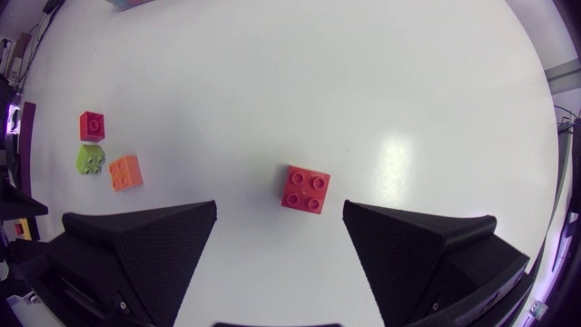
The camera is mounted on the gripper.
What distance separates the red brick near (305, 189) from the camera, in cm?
15.3 centimeters.

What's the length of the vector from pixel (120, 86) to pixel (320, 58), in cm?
23.4 centimeters.

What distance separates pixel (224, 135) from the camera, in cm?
17.6 centimeters.

